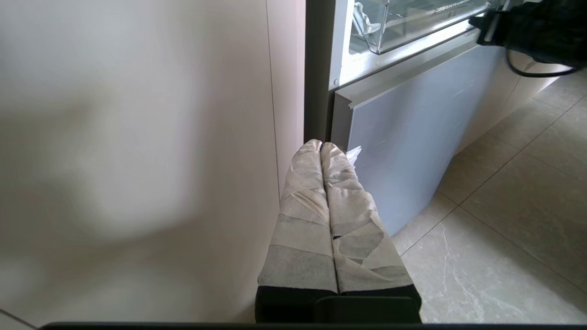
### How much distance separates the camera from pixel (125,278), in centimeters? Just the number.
50.3

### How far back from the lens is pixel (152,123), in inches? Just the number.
14.9

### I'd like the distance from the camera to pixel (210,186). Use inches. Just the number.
20.0

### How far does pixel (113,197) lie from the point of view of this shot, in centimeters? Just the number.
40.2

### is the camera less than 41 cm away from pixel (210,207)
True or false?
false

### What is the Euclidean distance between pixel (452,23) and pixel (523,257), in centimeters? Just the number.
99.1

